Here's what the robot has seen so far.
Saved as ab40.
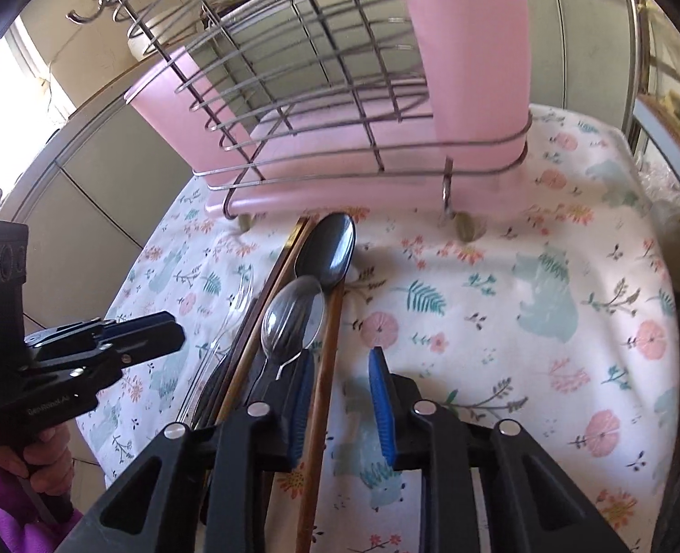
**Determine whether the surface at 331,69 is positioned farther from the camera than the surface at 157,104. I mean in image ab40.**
yes

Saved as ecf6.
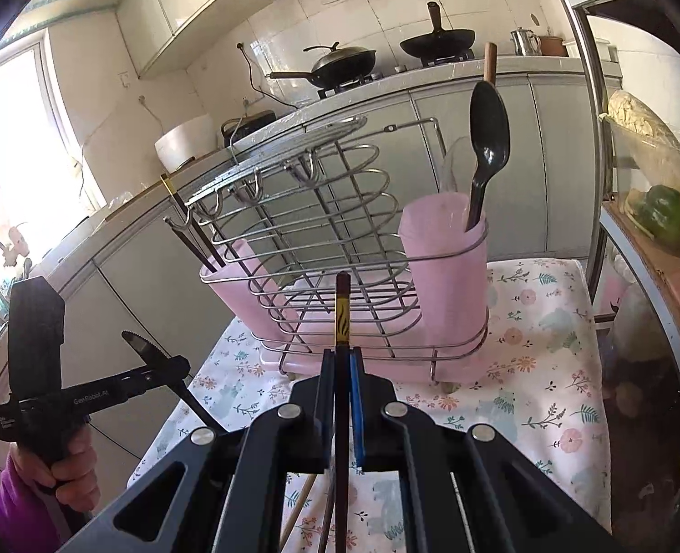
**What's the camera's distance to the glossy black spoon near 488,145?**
Its depth is about 124 millimeters.

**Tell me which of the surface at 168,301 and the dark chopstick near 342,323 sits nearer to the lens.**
The dark chopstick near 342,323 is closest.

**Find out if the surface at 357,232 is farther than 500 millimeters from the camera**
yes

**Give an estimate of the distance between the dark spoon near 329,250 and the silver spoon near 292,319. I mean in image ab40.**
Roughly 45 millimeters.

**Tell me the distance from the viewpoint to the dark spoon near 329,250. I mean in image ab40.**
It's roughly 159 millimeters from the lens.

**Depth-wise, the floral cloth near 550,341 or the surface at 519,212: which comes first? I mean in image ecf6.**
Closer: the floral cloth near 550,341

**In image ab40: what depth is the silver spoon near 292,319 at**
Somewhere near 139 millimeters.

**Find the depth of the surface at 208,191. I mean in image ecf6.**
It's 175 millimeters away.

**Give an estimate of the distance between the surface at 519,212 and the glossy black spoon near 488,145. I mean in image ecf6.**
Approximately 897 millimeters.

